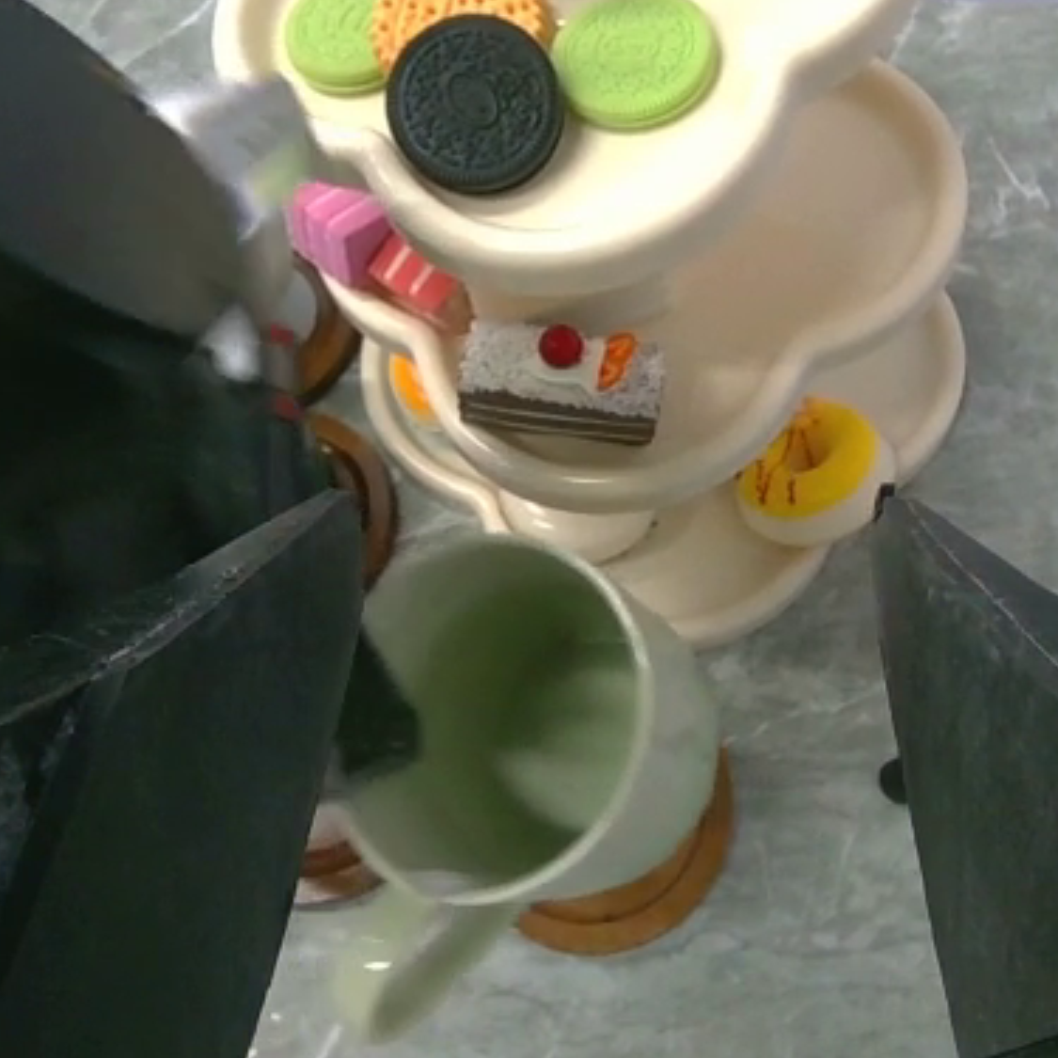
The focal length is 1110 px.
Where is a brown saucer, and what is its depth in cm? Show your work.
Pixel: (616, 921)
Opposite edges: (561, 952), (733, 810)
Size in pixels = sqrt((733 - 561)^2 + (952 - 810)^2) = 223 px
Physical size: about 8.2 cm
Depth = focal length * physical size / size in pixels = 1110 * 8.2 / 223 = 40.8 cm
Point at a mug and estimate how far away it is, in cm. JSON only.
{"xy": [560, 780], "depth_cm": 32.6}
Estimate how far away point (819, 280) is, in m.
0.391
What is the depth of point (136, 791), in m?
0.086
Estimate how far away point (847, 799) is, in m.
0.440
